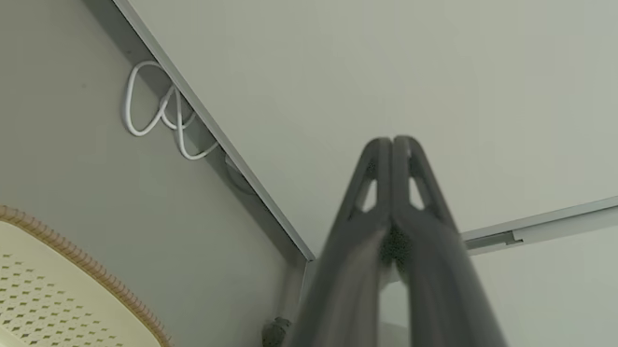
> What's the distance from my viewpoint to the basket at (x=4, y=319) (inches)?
It's about 21.2 inches away.
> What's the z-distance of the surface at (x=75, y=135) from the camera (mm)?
The camera is 696 millimetres from the surface at (x=75, y=135).
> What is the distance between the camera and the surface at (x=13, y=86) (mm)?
Looks like 634 millimetres.
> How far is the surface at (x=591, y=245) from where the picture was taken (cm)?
Its depth is about 85.5 centimetres.
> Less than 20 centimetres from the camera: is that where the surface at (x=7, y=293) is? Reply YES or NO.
NO
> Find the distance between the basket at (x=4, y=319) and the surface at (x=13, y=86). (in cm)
~28.0 centimetres
